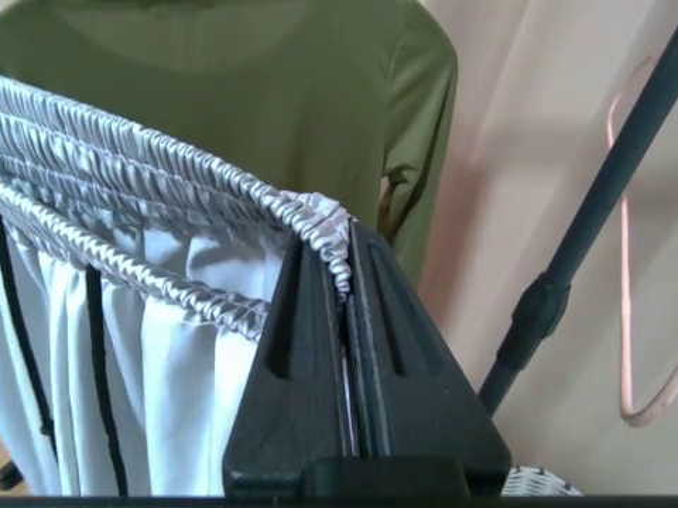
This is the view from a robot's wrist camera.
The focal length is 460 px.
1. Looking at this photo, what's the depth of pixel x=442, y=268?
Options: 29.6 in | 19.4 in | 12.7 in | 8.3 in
29.6 in
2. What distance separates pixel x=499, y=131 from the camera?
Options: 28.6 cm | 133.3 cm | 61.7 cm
61.7 cm
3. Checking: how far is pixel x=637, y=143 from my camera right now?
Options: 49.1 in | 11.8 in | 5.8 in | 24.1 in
11.8 in
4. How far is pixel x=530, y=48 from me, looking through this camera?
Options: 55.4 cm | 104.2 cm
55.4 cm
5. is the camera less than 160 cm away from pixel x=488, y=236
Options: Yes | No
Yes
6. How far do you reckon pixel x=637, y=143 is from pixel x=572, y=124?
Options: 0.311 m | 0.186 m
0.311 m
